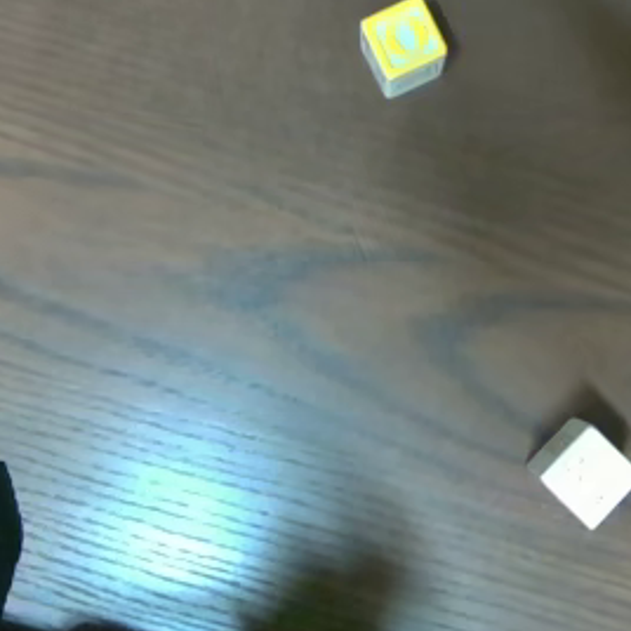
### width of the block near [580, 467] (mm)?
36 mm

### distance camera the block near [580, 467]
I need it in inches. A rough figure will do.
12 in

